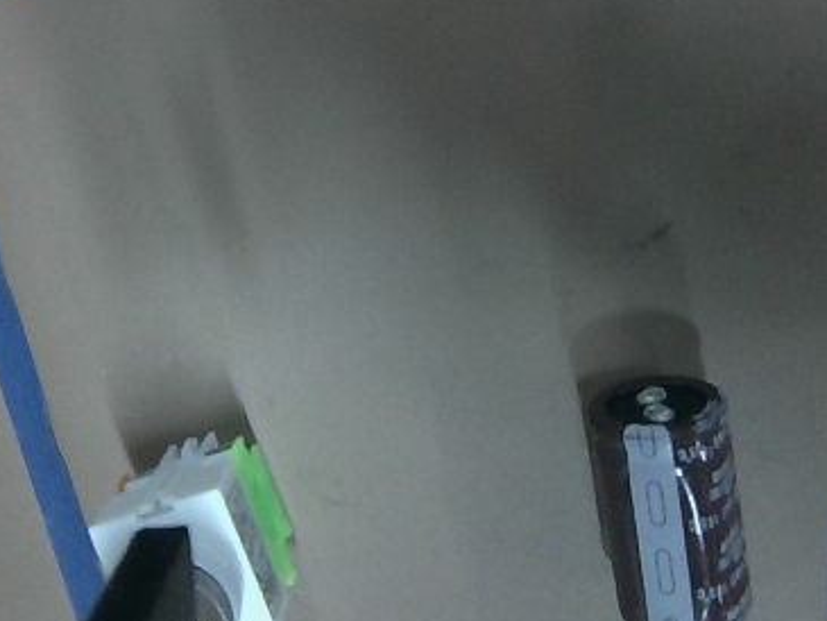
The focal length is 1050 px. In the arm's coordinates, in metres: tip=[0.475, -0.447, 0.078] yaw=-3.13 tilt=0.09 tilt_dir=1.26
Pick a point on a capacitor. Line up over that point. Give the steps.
Capacitor: at (667, 481)
Spot straight below the gripper: (486, 351)
Gap right in the image ~ 0.036 m
Gap up in the image ~ -0.017 m
Image right, in the arm's axes = (cos(yaw), sin(yaw)) = (cos(-3.13), sin(-3.13)) = (-1.000, -0.012)
Image up, in the arm's axes = (-sin(yaw), cos(yaw)) = (0.012, -1.000)
Move = gap right * image right + gap up * image up = 0.036 * (-1.000, -0.012) + (-0.017) * (0.012, -1.000) = (-0.036, 0.017) m
New position = tip + move = (0.475, -0.447) + (-0.036, 0.017) = (0.439, -0.430) m
Distance to move = sqrt((-0.036)**2 + 0.017**2) = 0.040 m
Lined up before the move (within 0.02 m)? 0.040 >= 0.02, so no
